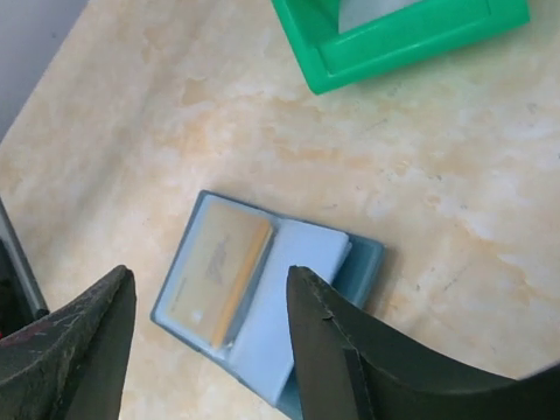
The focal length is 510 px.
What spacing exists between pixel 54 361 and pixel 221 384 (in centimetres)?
25.2

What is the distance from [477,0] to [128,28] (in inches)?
16.01

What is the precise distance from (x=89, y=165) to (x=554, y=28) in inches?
16.01

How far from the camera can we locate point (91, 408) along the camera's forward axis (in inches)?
3.73

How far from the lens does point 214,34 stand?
1.470 feet

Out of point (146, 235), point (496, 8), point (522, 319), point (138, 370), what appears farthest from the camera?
point (146, 235)

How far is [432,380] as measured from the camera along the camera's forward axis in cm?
6.8

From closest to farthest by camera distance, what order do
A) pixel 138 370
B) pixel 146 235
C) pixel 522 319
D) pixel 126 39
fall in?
pixel 522 319 < pixel 138 370 < pixel 146 235 < pixel 126 39

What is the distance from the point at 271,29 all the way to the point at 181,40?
0.380 feet

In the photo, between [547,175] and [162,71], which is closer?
[547,175]

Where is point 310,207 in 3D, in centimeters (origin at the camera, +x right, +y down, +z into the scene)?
(1.8, -0.2, 32.1)

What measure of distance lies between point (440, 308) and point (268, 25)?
0.864 feet

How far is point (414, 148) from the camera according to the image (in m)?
0.29

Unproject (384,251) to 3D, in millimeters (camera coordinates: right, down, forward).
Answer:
(56, 23, 282)

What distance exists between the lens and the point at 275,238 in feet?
1.04

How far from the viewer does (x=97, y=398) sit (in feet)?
0.32

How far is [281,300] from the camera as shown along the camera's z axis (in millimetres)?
289

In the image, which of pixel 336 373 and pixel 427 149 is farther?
pixel 427 149

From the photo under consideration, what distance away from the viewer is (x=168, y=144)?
1.412 feet

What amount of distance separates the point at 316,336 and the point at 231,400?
0.22 m

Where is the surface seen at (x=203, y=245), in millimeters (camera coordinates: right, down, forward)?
(-53, 24, 344)

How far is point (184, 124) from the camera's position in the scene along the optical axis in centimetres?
42.7

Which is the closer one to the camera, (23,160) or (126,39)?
(126,39)
